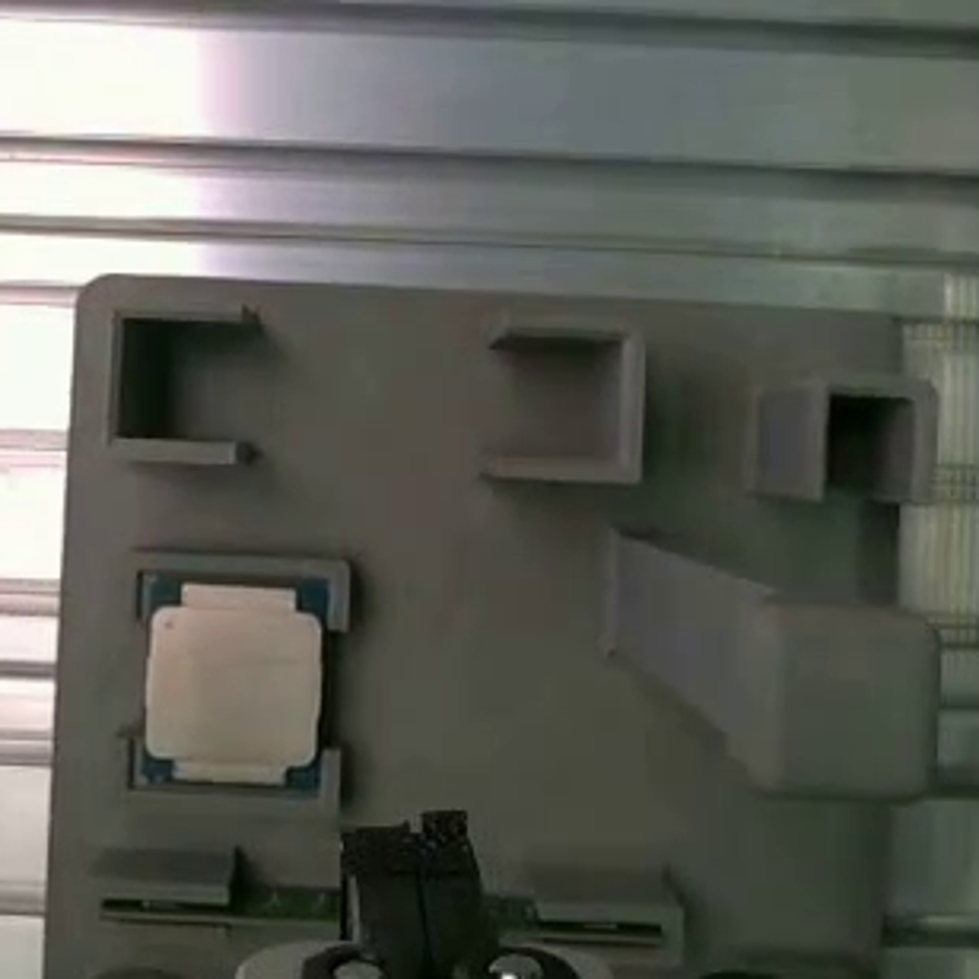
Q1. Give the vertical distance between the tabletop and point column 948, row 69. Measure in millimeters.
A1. 0 millimeters

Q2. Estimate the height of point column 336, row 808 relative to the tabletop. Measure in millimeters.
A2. 19 millimeters

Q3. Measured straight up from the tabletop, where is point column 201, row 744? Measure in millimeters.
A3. 22 millimeters

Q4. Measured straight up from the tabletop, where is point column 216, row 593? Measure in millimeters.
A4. 21 millimeters

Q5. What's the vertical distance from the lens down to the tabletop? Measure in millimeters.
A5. 338 millimeters

